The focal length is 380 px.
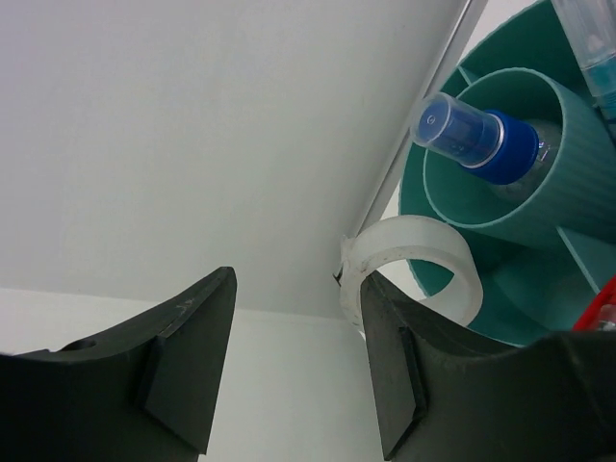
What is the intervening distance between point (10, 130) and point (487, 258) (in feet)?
1.269

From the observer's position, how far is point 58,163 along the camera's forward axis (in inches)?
13.47

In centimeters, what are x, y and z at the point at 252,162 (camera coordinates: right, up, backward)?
(-6.1, 7.8, -39.7)

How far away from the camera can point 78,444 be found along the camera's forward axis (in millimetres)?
57

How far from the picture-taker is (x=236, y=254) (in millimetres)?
447

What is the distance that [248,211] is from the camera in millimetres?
424

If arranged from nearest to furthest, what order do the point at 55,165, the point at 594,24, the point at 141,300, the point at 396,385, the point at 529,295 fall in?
the point at 396,385, the point at 594,24, the point at 529,295, the point at 55,165, the point at 141,300

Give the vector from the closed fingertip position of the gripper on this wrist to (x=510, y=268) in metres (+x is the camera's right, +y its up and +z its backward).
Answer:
(0.118, -0.002, -0.060)

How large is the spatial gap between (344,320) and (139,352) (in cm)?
49.5

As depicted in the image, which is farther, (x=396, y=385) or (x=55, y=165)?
(x=55, y=165)

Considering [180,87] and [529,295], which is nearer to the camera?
[529,295]

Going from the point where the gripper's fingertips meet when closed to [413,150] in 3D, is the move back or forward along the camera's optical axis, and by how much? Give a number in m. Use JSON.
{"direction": "forward", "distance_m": 0.060}

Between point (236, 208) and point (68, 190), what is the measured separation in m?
0.162

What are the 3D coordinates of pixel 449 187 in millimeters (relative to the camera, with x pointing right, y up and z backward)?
(61, 22, -166)

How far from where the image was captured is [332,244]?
1.569 feet

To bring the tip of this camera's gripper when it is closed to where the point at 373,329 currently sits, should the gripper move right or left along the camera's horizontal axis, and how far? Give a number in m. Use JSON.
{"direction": "right", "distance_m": 0.026}

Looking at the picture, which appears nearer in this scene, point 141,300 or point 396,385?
point 396,385

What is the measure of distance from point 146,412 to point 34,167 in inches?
14.07

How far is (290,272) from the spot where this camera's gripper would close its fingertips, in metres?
0.334

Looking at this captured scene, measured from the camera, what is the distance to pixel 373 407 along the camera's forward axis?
1.367ft

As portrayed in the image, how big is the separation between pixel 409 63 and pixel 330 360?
1.146ft

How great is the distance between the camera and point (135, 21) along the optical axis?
30.7 centimetres

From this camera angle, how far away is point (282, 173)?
0.413 m

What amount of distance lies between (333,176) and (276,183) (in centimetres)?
6.6

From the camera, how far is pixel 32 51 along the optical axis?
0.297 m

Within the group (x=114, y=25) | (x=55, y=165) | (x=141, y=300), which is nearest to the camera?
(x=114, y=25)

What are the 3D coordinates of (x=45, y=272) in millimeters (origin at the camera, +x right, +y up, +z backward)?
(-277, -38, -388)
